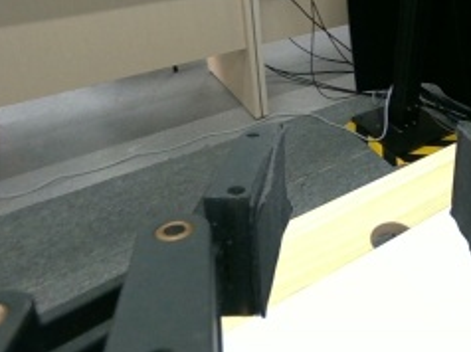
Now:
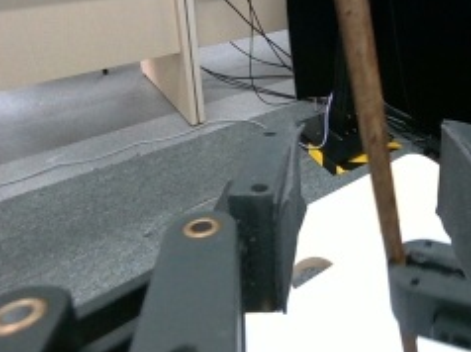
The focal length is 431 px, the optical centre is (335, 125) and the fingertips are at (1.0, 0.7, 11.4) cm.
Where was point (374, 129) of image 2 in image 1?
out of view
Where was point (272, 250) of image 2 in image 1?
[459, 85]
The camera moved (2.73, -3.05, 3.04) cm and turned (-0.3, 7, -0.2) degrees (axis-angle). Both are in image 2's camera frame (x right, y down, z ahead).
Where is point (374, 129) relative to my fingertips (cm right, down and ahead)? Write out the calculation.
Same point in image 1: out of view, so can't triangulate
Estimated depth ≈ 9.7 cm
Right of the camera = (x − centre x) × depth ÷ focal length = (374 − 335) × 9.7 ÷ 431 = 0.9 cm
Down from the camera = (y − centre y) × depth ÷ focal length = (129 − 125) × 9.7 ÷ 431 = 0.1 cm
Offset = (right, down, depth) − fingertips = (0.9, 0.1, 9.7) − (1.0, 0.7, 11.4) = (-0.1, -0.6, -1.7) cm
Between the fingers? maybe
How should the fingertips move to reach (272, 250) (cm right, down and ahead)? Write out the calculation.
Same point in image 1: (459, 85)
Lens distortion: small
Without the rotation = (459, 85) rotated by (0.3, -7, 0.2) degrees = (404, 84)
Disparity in y = 84 − 250 = -166 px
Pixels from centre = 84 − 125 = -41 px
Depth = (focal length × move down − pixels from centre × move ahead) ÷ disparity = (431 × (-3.05) − (-41) × 3.04) ÷ (-166) = (-1314.55 − (-124.64)) ÷ (-166) = -1189.91 ÷ (-166) = 7.2 cm
Right of the camera = (x − centre x) × depth ÷ focal length = (272 − 335) × 7.2 ÷ 431 = -1.1 cm
Down from the camera = (y − centre y) × depth ÷ focal length = (250 − 125) × 7.2 ÷ 431 = 2.1 cm
Offset = (right, down, depth) − fingertips = (-1.1, 2.1, 7.2) − (1.0, 0.7, 11.4) = (-2.1, 1.4, -4.2) cm
Between the fingers? maybe
